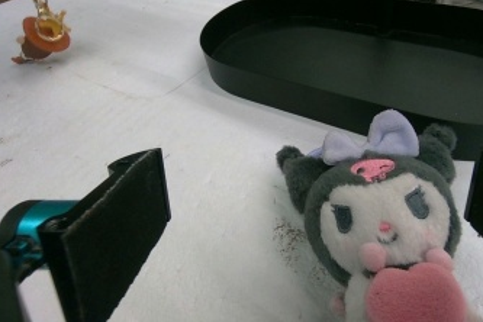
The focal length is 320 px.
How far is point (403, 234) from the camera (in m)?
0.113
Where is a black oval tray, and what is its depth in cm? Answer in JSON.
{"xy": [335, 57], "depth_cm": 28.7}
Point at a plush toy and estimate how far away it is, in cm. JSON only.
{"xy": [369, 187], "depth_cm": 12.4}
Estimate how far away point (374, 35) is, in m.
0.307
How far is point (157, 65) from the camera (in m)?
0.315
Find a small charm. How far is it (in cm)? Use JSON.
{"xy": [44, 39], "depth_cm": 32.5}
